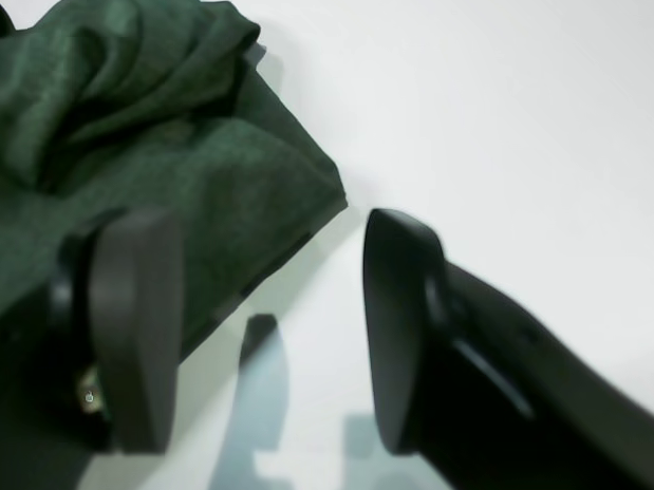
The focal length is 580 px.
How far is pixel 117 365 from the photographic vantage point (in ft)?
0.269

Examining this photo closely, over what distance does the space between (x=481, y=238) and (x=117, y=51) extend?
134mm

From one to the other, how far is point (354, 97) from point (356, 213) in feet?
0.146

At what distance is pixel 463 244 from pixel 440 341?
11.7 centimetres

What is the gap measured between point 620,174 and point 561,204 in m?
0.018

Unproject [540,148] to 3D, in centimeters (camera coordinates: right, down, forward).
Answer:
(6.7, -3.0, 19.0)

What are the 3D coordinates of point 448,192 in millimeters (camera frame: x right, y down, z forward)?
(40, -17, 198)

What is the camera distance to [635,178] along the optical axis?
178 millimetres

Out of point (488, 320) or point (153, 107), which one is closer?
point (488, 320)

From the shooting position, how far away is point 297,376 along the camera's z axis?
20.1cm

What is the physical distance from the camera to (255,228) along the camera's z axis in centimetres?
19.6

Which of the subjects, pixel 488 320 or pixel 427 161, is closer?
pixel 488 320

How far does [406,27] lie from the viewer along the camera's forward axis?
0.709 ft

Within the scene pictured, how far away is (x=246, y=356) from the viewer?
20.9 centimetres

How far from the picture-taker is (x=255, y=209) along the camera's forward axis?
194 millimetres

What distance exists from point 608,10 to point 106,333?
18.5 cm

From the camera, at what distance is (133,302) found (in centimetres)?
8.2

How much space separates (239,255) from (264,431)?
2.49 inches

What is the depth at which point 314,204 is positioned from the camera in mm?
202

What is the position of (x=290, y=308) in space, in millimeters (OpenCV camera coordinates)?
(-14, 23, 207)
